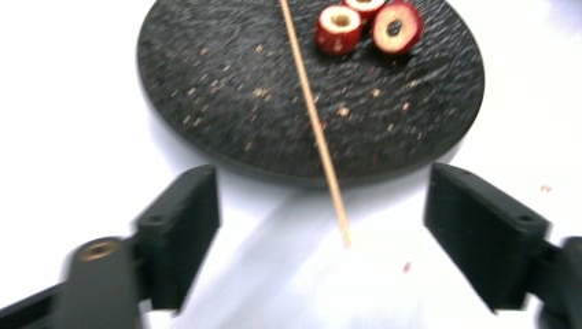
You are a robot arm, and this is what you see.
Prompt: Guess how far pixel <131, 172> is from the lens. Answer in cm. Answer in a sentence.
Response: The distance from the camera to pixel <131, 172> is 15.6 centimeters.

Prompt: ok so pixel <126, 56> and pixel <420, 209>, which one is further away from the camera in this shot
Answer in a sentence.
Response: Measured from the camera, the farther of pixel <126, 56> and pixel <420, 209> is pixel <126, 56>.

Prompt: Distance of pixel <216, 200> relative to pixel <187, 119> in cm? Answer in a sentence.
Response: The estimated distance from pixel <216, 200> to pixel <187, 119> is 6.8 centimeters.

